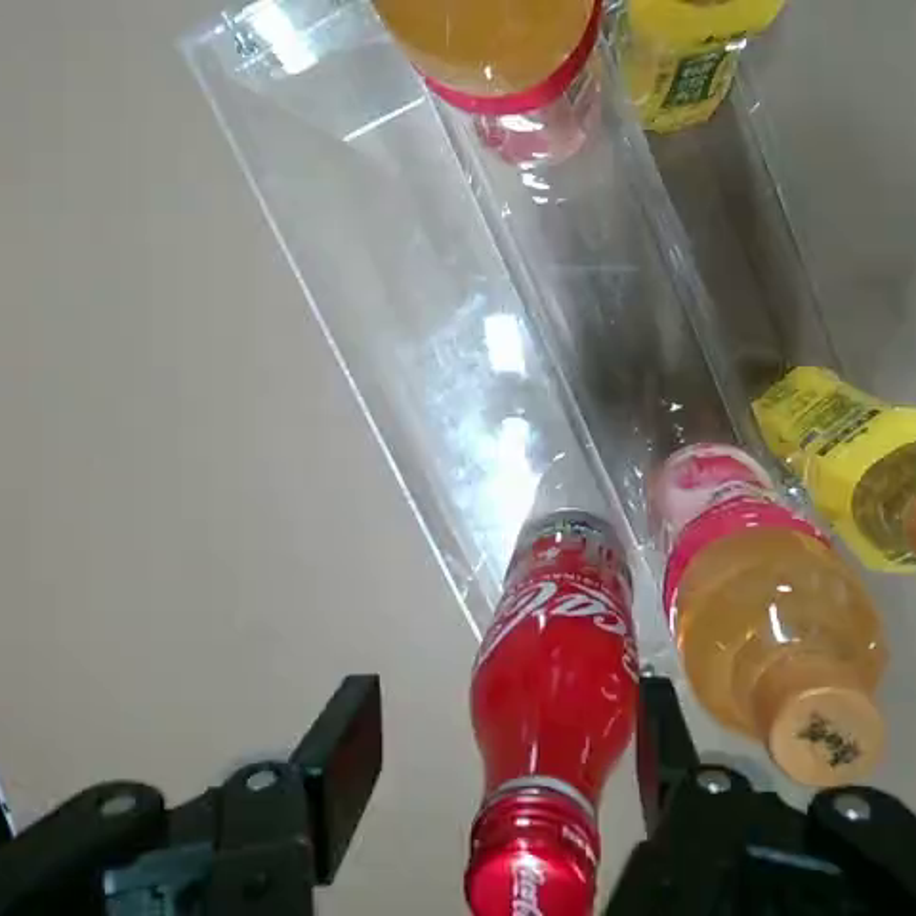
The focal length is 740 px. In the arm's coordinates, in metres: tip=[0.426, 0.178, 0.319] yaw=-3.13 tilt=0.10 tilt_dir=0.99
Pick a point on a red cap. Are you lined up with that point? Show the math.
Red cap: pixel (533, 876)
Where the gripper would land: (554, 530)
Offset right in the picture ≈ 0.006 m (measured parallel to the ground, though from here the point appears left of the landing spot)
Offset up in the picture ≈ -0.028 m
Picture right, in the arm's axes = (cos(yaw), sin(yaw)) = (cos(-3.13), sin(-3.13)) = (-1.000, -0.012)
Picture up, in the arm's axes = (-sin(yaw), cos(yaw)) = (0.012, -1.000)
Move = offset right * picture right + offset up * picture up = 0.006 * (-1.000, -0.012) + (-0.028) * (0.012, -1.000) = (-0.006, 0.028) m
New position = tip + move = (0.426, 0.178) + (-0.006, 0.028) = (0.420, 0.206) m
Distance to move = sqrt((-0.006)^2 + 0.028^2) = 0.029 m
Lined up (within 0.02 m)? 0.029 >= 0.02, so no
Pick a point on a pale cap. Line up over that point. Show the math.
Pale cap: pixel (825, 733)
Where the gripper would land: (554, 530)
Offset right in the picture ≈ 0.075 m
Offset up in the picture ≈ -0.022 m
Picture right, in the arm's axes = (cos(yaw), sin(yaw)) = (cos(-3.13), sin(-3.13)) = (-1.000, -0.012)
Picture up, in the arm's axes = (-sin(yaw), cos(yaw)) = (0.012, -1.000)
Move = offset right * picture right + offset up * picture up = 0.075 * (-1.000, -0.012) + (-0.022) * (0.012, -1.000) = (-0.075, 0.021) m
New position = tip + move = (0.426, 0.178) + (-0.075, 0.021) = (0.351, 0.199) m
Distance to move = sqrt((-0.075)^2 + 0.021^2) = 0.078 m
Lined up to begin with (within 0.02 m)? 0.078 >= 0.02, so no
